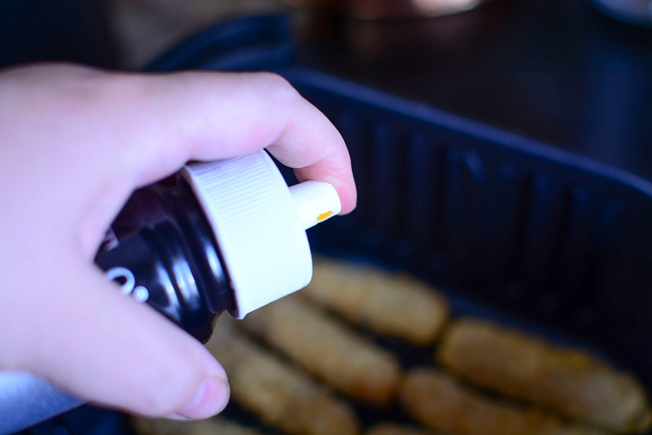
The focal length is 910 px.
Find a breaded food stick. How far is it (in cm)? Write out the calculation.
Location: (327, 348)
Edges: (258, 309), (396, 389)
Span in the image = sqrt((396 - 258)^2 + (389 - 309)^2) = 160 px
Actual span: about 7.1 cm
Distance = focal length * actual span / span in the image = 910 * 7.1 / 160 = 40.4 cm
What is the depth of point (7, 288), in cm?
19.8
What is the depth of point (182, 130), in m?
0.22
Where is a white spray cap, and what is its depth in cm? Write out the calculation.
Location: (261, 225)
Edges: (234, 159), (288, 294)
Span in the image = sqrt((288 - 234)^2 + (294 - 159)^2) = 145 px
Actual span: about 3.6 cm
Distance = focal length * actual span / span in the image = 910 * 3.6 / 145 = 22.6 cm
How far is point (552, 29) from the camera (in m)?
0.42
